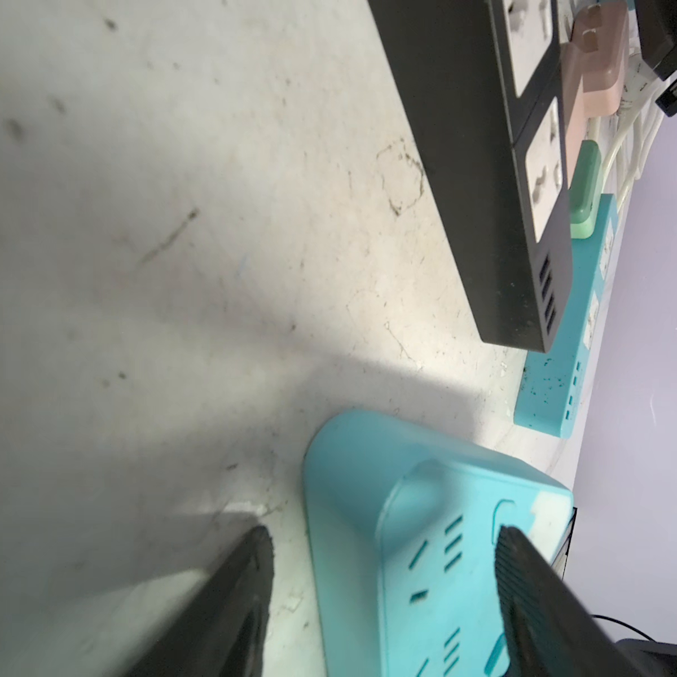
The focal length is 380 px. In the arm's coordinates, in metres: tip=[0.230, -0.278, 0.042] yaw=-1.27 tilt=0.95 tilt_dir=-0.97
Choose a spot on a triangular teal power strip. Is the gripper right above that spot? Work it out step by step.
Triangular teal power strip: at (386, 498)
Where the gripper would land: (388, 553)
Gap right in the image ~ -0.006 m
Gap up in the image ~ 0.019 m
Image right, in the arm's axes = (cos(yaw), sin(yaw)) = (cos(-1.27), sin(-1.27)) = (0.296, -0.955)
Image up, in the arm's axes = (-sin(yaw), cos(yaw)) = (0.955, 0.296)
Move = gap right * image right + gap up * image up = -0.006 * (0.296, -0.955) + 0.019 * (0.955, 0.296) = (0.016, 0.011) m
Target = tip + move = (0.230, -0.278) + (0.016, 0.011) = (0.246, -0.267) m
Distance to move = sqrt(0.016**2 + 0.011**2) = 0.019 m
Lined up (within 0.02 m)? 0.019 < 0.02, so yes
